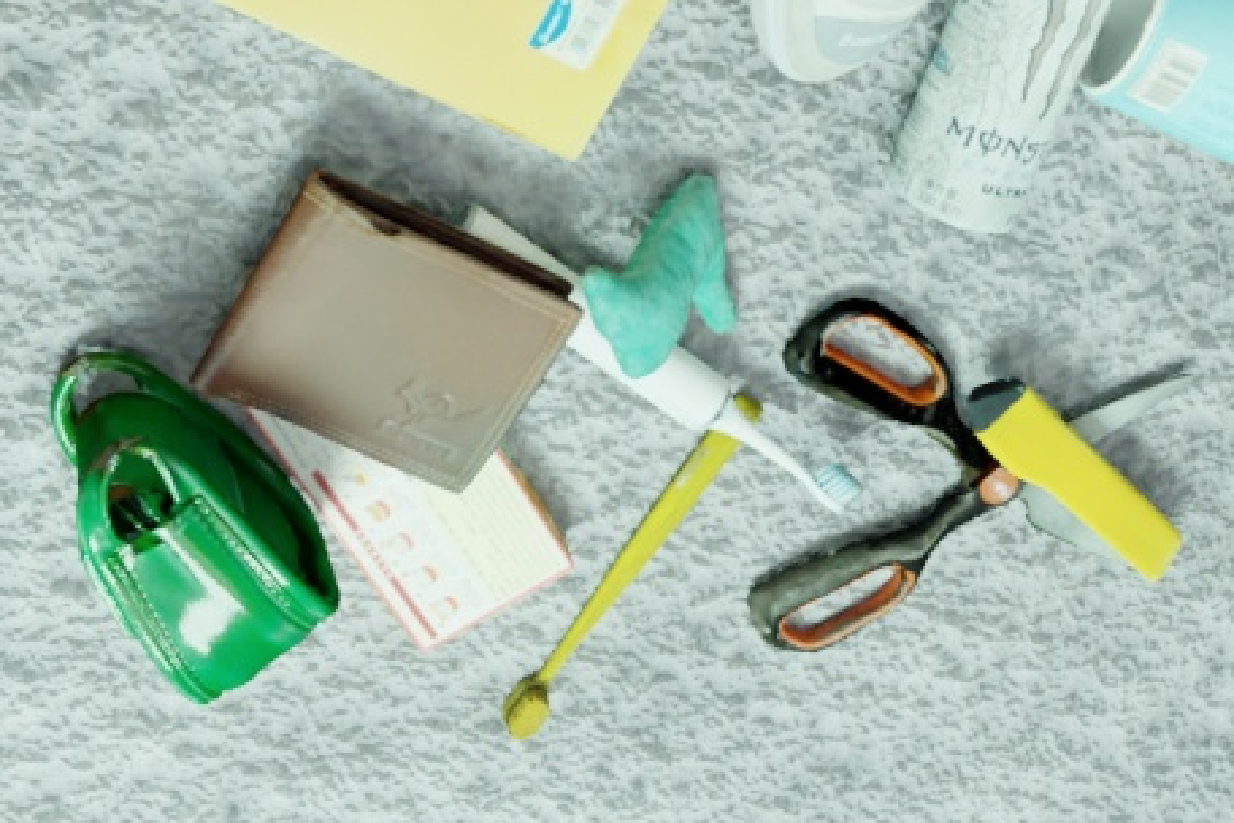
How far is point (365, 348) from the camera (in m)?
0.954
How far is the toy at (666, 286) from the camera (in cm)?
100.1
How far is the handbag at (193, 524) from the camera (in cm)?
95.7
